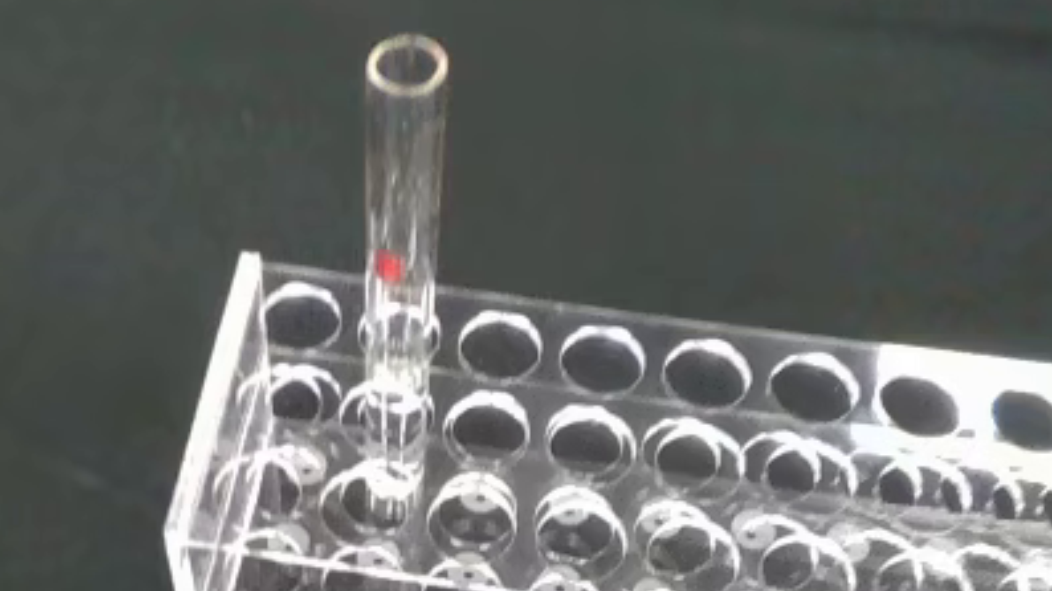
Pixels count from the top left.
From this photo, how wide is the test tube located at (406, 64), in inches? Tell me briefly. 0.6 inches or so.
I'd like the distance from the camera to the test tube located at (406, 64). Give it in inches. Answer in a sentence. That's 12.6 inches.
